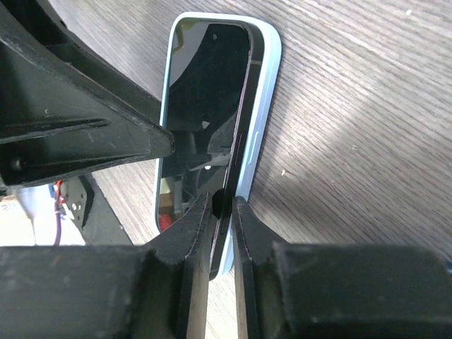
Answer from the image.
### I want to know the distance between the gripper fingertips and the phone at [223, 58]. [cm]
approx 7.3 cm

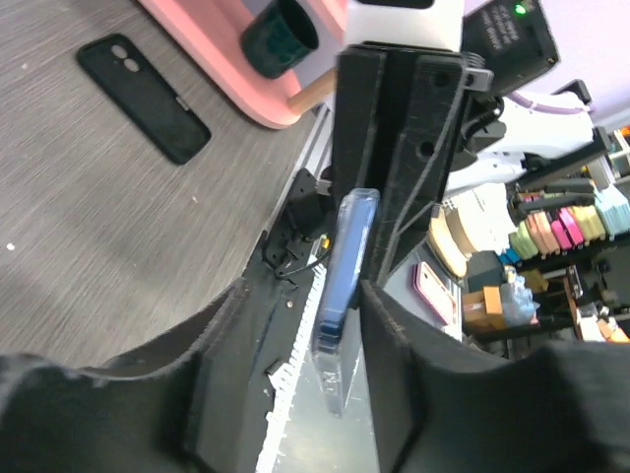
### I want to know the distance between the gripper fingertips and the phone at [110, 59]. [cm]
approx 40.3 cm

